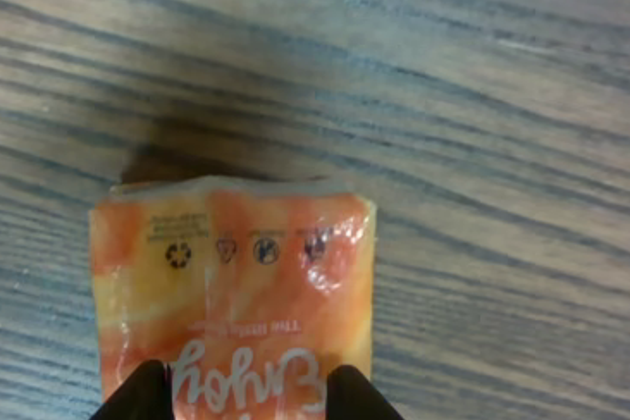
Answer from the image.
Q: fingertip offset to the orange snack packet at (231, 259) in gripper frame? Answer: left 0.004 metres, up 0.018 metres, forward 0.013 metres
